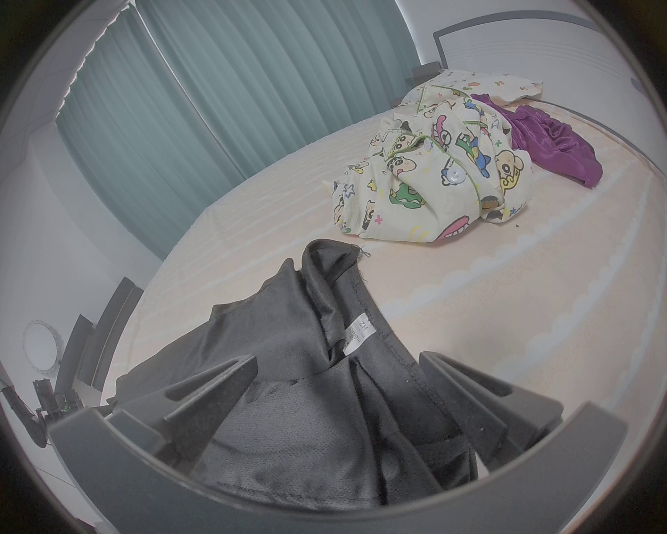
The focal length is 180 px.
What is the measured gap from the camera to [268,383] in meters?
0.119

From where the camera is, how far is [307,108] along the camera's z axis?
1.051m

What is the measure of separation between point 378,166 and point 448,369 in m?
0.258

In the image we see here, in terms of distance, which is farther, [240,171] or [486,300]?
[240,171]

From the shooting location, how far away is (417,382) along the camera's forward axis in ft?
0.314

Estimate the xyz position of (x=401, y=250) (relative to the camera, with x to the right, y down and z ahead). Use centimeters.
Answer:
(6.7, -1.6, 17.1)

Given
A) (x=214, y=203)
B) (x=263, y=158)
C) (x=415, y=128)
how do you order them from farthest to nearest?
(x=263, y=158) > (x=214, y=203) > (x=415, y=128)

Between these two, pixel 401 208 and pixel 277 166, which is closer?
pixel 401 208

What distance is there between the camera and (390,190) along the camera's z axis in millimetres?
186

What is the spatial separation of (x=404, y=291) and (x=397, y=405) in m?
0.086

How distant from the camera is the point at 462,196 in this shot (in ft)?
0.403

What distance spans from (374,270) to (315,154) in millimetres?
648

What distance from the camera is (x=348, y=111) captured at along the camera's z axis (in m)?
1.094

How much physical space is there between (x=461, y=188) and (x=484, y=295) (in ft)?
0.284

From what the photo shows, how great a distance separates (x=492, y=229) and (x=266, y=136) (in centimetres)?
154.9

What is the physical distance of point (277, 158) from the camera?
1.280 metres

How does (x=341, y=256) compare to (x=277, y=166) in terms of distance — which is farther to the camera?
(x=277, y=166)

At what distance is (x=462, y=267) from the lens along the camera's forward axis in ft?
0.436

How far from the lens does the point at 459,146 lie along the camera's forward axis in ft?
0.396

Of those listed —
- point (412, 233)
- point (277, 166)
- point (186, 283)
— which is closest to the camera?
point (412, 233)

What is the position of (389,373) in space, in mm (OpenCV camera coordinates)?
(37, 70, 106)

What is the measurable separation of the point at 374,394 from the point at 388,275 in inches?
3.91

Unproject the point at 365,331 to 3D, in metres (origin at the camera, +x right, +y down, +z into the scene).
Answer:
(0.025, 0.049, 0.132)
